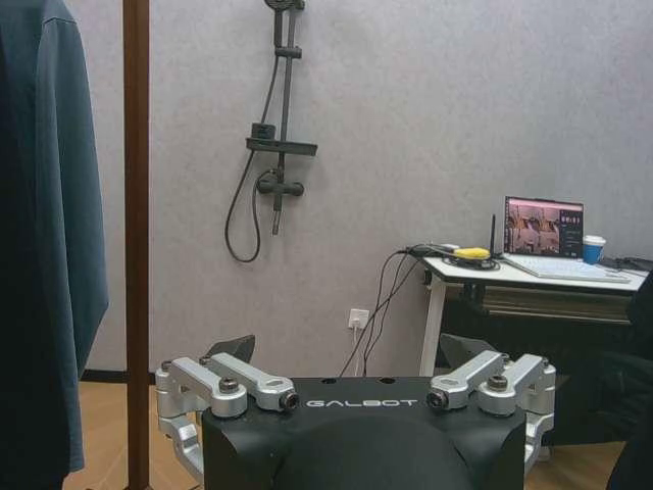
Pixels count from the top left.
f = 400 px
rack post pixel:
(138, 204)
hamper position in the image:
Not in this picture.
